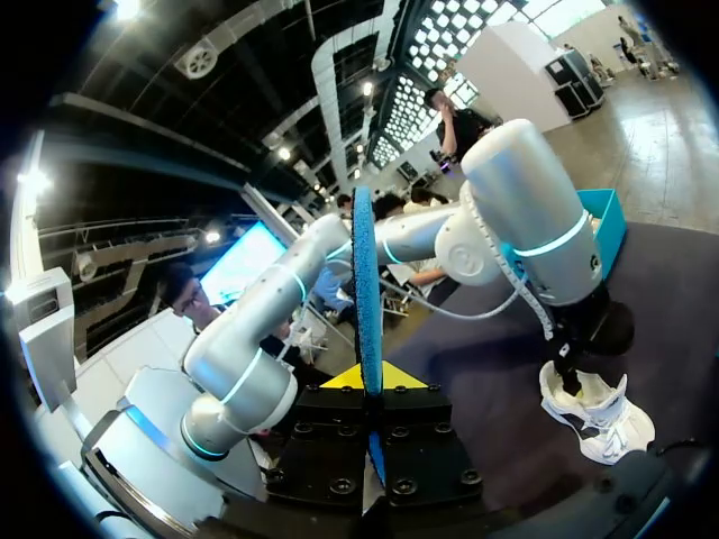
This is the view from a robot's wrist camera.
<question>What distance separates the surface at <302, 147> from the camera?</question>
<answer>Roughly 607.0 cm from the viewpoint.</answer>
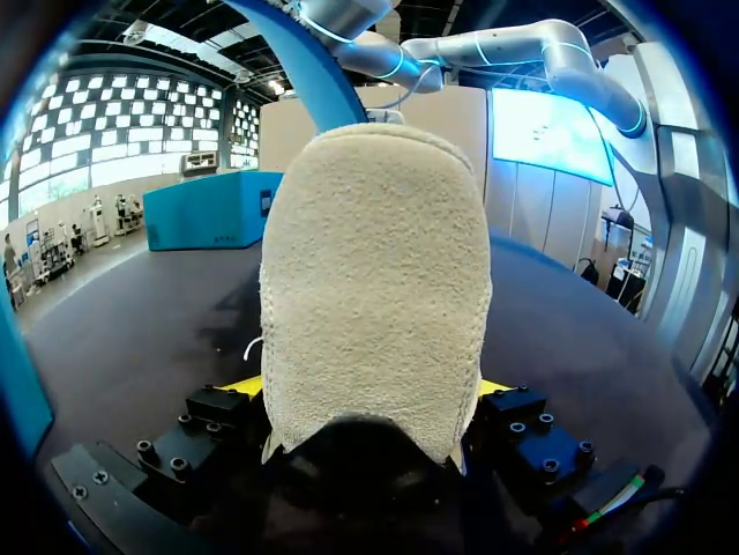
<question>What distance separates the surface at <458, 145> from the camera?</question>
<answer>Roughly 183.0 cm from the viewpoint.</answer>
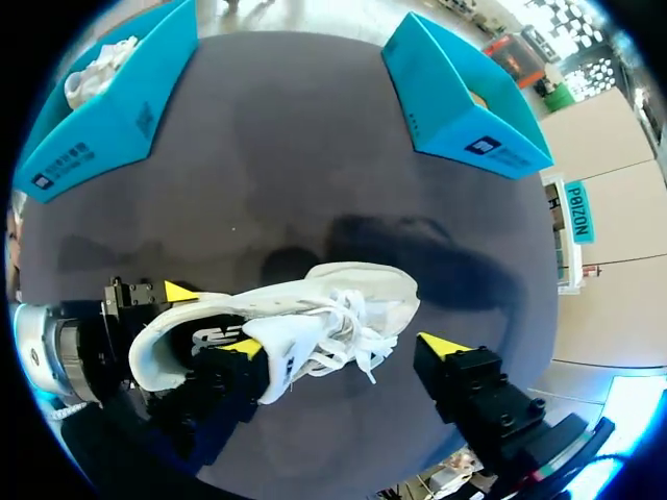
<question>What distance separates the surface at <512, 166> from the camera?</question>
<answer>Roughly 35.5 cm from the viewpoint.</answer>
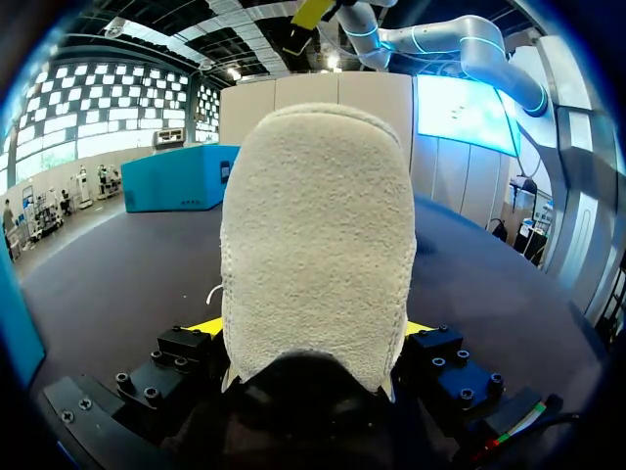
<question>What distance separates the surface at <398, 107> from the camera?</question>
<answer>Roughly 172.0 cm from the viewpoint.</answer>
